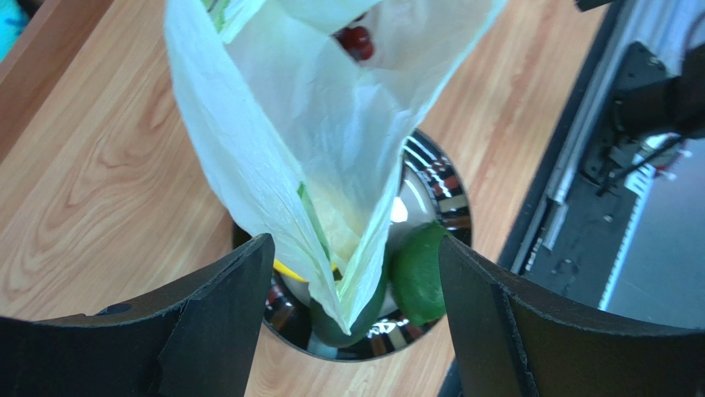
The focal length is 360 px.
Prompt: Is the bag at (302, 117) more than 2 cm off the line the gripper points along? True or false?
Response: True.

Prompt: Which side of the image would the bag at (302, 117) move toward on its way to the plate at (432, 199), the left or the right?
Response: right

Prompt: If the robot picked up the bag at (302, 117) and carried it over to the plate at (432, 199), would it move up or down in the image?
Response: down

